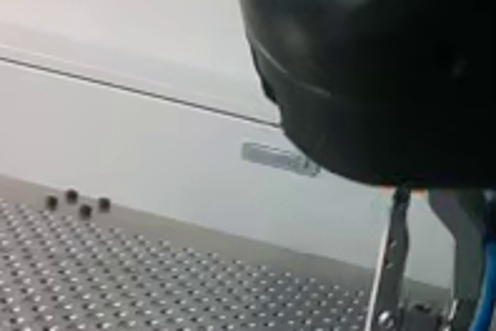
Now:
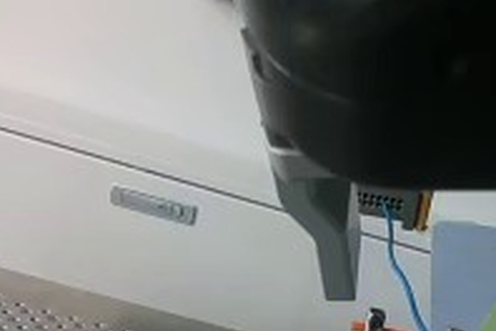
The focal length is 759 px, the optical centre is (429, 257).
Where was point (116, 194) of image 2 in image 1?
[246, 149]
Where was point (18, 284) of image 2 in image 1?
[140, 220]
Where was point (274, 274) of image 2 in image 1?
hidden
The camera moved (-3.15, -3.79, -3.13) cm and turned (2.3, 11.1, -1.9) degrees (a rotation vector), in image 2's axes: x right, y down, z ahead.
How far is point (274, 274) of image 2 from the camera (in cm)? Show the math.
Same point in image 1: hidden, so can't triangulate
Depth ~ 111.8 cm
